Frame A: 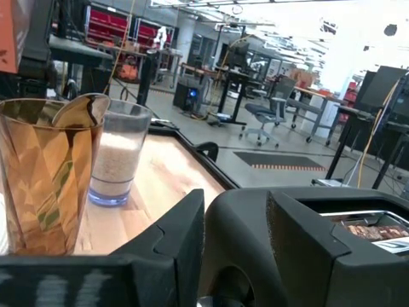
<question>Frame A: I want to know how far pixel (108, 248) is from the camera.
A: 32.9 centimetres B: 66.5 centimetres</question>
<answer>A</answer>
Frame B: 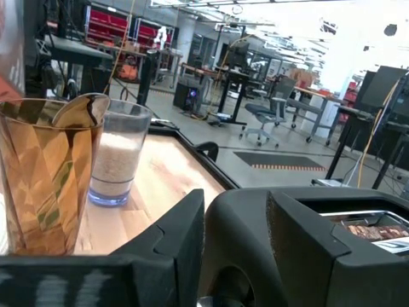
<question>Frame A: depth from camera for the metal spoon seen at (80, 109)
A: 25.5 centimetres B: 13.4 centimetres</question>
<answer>A</answer>
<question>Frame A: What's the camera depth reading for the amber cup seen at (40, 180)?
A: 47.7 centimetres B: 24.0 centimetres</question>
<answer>B</answer>
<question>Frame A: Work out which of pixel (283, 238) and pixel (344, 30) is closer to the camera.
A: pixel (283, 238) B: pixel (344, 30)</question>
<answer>A</answer>
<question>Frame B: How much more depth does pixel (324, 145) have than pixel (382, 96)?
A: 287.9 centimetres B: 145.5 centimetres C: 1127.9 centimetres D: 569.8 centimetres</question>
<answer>A</answer>
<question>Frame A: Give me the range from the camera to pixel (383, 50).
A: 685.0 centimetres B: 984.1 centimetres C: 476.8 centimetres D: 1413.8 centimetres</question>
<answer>C</answer>
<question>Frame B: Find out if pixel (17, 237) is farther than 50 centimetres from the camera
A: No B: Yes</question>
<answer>A</answer>
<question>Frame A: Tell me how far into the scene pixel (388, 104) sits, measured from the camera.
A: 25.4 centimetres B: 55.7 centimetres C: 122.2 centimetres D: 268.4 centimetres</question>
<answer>D</answer>
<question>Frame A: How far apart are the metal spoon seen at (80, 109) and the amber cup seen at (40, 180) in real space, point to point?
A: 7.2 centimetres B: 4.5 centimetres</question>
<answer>A</answer>
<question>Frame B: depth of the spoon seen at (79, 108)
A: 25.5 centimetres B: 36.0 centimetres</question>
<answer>A</answer>
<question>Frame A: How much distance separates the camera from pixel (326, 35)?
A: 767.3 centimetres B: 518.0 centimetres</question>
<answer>B</answer>
